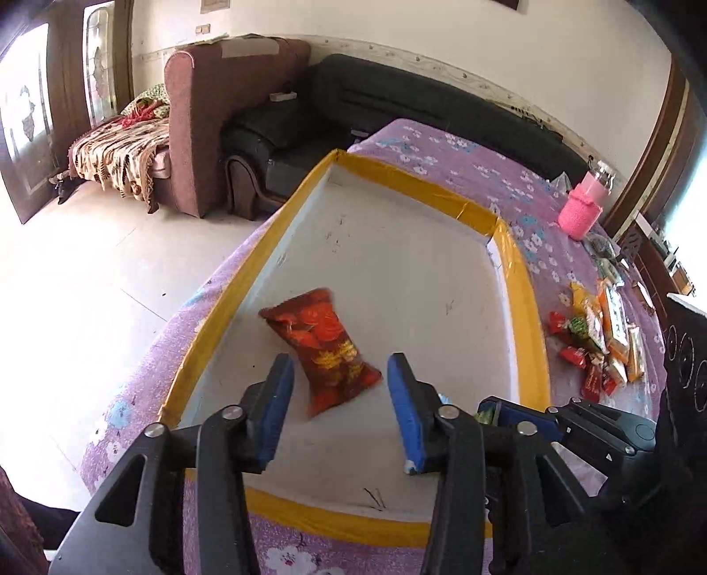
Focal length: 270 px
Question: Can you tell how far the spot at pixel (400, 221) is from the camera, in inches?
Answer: About 11.2 in.

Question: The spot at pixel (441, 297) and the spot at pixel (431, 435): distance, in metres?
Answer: Somewhere around 0.177 m.

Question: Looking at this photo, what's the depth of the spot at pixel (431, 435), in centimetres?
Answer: Maybe 7.2 cm.

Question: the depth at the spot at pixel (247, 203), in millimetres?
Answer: I'd say 1301 mm.

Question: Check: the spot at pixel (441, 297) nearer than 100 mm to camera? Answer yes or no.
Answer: no

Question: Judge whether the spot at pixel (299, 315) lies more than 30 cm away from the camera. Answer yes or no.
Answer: no

